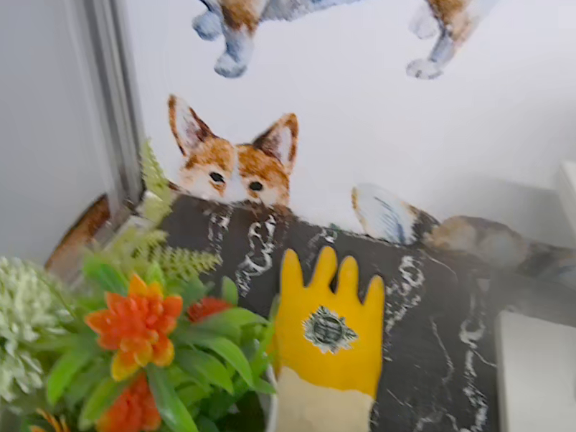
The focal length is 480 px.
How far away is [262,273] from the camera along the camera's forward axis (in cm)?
47.5

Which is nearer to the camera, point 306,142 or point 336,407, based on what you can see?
point 336,407

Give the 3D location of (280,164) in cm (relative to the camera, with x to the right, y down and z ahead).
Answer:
(-0.4, -4.9, 55.2)

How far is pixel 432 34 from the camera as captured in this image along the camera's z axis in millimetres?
439

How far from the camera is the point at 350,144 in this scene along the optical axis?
51.3 cm

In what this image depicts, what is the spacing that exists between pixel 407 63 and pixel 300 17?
4.11 inches

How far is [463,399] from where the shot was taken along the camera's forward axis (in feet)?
1.203

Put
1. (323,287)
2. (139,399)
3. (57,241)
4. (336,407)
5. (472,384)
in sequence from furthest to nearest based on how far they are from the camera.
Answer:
(57,241), (323,287), (472,384), (336,407), (139,399)

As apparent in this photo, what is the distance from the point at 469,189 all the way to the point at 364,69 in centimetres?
15.6

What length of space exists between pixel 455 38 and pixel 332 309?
0.247m

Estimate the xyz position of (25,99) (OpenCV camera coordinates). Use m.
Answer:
(-0.216, -0.086, 0.448)

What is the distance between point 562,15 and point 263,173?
12.60 inches

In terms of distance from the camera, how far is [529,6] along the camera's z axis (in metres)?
0.403

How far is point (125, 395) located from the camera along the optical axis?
7.29 inches

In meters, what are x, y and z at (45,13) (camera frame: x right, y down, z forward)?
(-0.200, -0.154, 0.458)

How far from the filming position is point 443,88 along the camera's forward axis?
457mm

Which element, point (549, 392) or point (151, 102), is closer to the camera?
point (549, 392)

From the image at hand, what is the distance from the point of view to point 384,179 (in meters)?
0.520

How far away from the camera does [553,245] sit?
1.611 ft

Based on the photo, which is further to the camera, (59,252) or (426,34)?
(59,252)

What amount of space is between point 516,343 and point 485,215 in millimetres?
150

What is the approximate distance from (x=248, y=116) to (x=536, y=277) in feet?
1.168

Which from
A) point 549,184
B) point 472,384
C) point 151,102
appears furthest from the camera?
point 151,102
